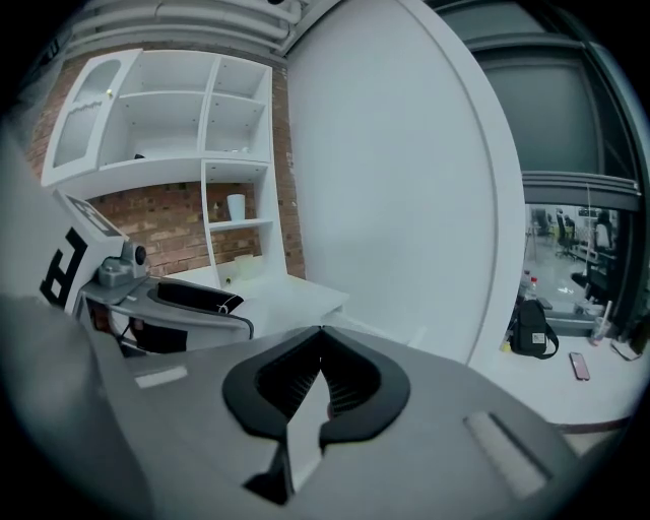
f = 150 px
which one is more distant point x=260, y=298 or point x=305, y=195 point x=305, y=195
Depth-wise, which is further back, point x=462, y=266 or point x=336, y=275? point x=336, y=275
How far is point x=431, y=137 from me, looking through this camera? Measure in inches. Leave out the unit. 15.9
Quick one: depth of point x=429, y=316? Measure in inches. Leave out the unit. 21.7
